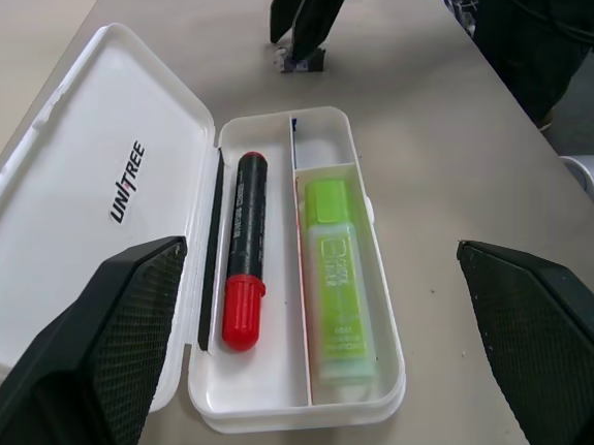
1. Depth of point 255,119 minus depth of point 299,368, in inches? Leave out the unit.
4.0
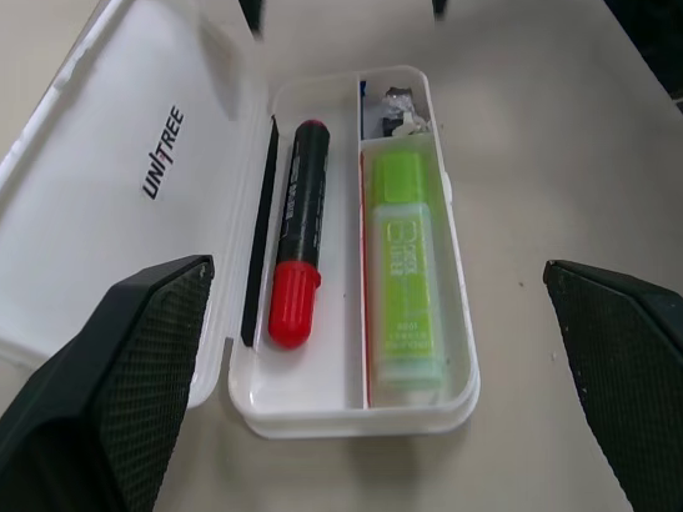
2. Depth of point 210,113 minus depth of point 644,391, in inches? Leave out the unit.
6.2
